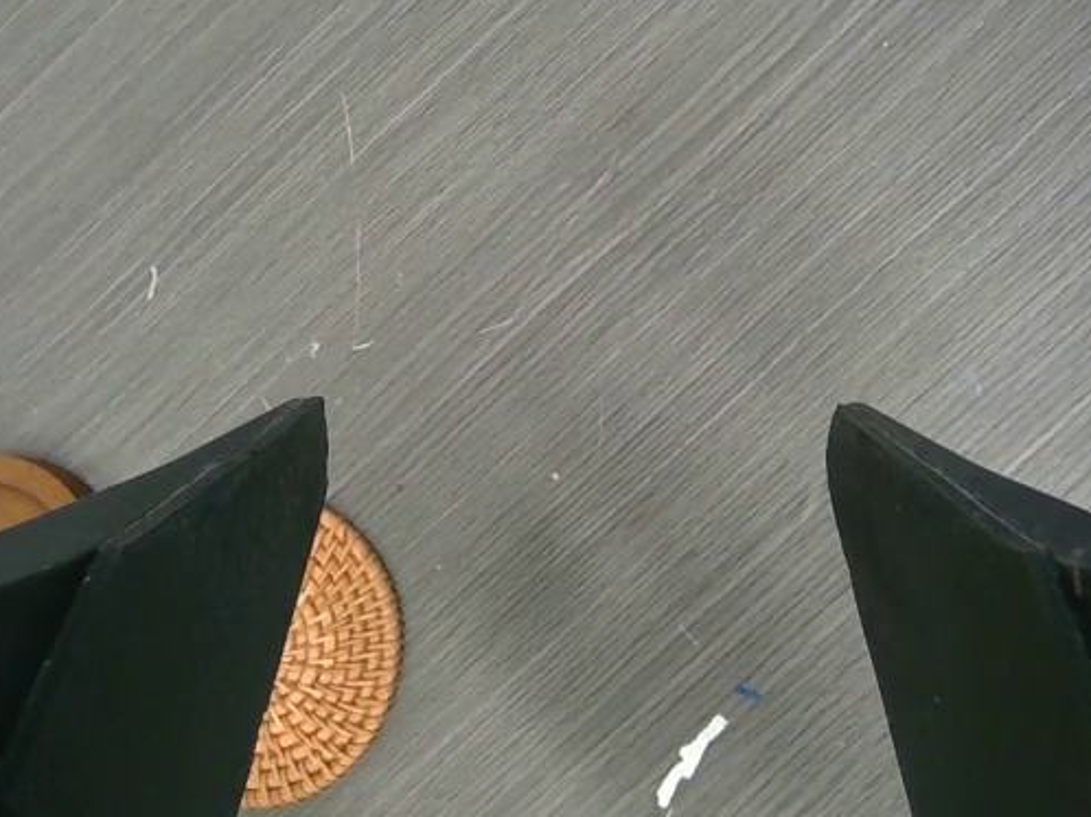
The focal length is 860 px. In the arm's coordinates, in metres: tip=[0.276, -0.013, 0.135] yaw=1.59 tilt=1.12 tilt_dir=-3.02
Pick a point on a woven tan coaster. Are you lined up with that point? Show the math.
Woven tan coaster: pixel (338, 675)
Where the gripper would land if lowered straight down: (663, 467)
Error right in the picture ≈ -0.103 m
Error up in the picture ≈ -0.063 m
Picture right, in the arm's axes = (cos(yaw), sin(yaw)) = (cos(1.59), sin(1.59)) = (-0.019, 1.000)
Picture up, in the arm's axes = (-sin(yaw), cos(yaw)) = (-1.000, -0.019)
Move = error right × picture right + error up × picture up = -0.103 × (-0.019, 1.000) + (-0.063) × (-1.000, -0.019) = (0.065, -0.102) m
Goal = tip + move = (0.276, -0.013) + (0.065, -0.102) = (0.341, -0.115) m
Distance to move = √(0.065² + (-0.102)²) = 0.121 m
Lined up (within 0.02 m)? 0.121 ≥ 0.02, so no
